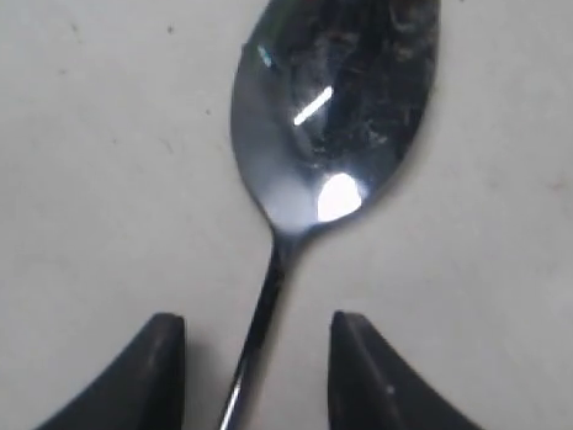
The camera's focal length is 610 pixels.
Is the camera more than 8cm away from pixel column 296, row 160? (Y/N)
Y

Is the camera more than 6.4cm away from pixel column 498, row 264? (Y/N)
Y

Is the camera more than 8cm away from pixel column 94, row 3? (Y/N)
Y

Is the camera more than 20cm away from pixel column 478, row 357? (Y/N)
N

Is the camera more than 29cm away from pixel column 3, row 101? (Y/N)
N

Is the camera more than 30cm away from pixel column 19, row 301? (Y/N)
N

